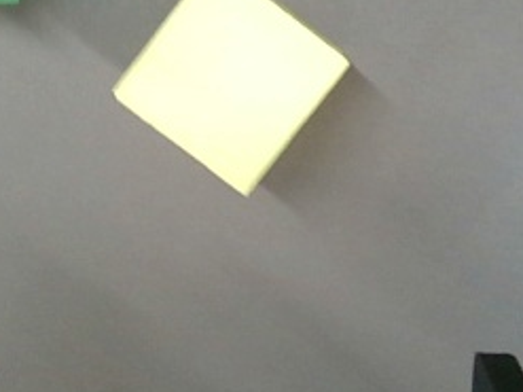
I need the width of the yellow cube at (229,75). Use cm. Maybe 6.2cm.
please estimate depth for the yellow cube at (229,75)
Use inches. The yellow cube at (229,75) sits about 11.6in away.
